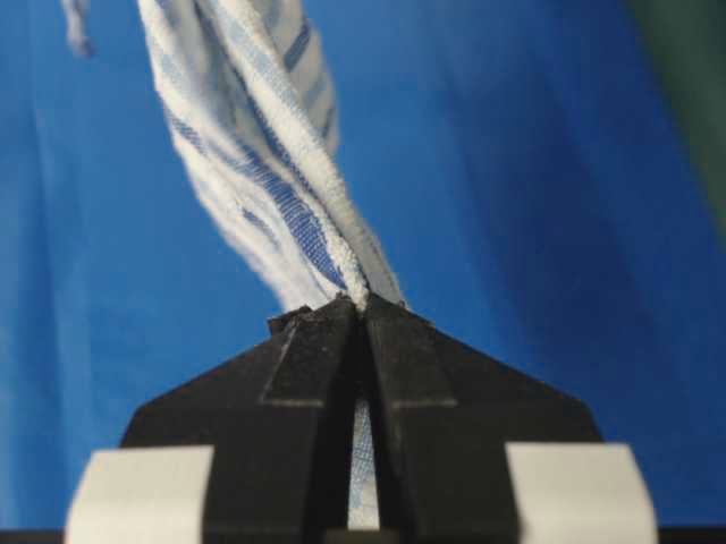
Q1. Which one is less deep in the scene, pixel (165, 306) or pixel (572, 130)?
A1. pixel (165, 306)

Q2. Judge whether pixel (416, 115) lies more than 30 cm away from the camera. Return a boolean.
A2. true

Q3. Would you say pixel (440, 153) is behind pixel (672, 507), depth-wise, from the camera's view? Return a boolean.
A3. true

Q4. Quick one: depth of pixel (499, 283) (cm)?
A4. roughly 45.6 cm

